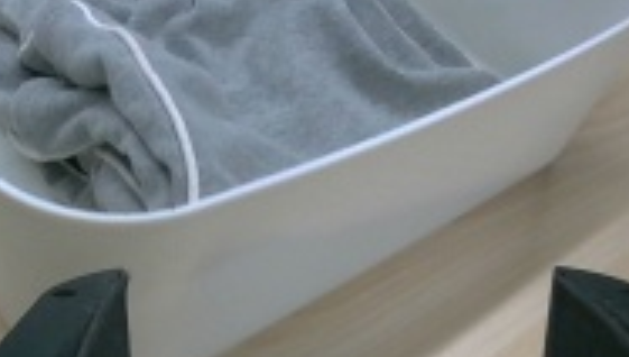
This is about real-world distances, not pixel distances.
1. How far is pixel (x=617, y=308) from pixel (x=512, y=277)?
216 mm.
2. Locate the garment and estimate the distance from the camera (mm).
(x=220, y=42), 311 mm
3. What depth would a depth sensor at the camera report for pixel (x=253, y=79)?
310 mm.
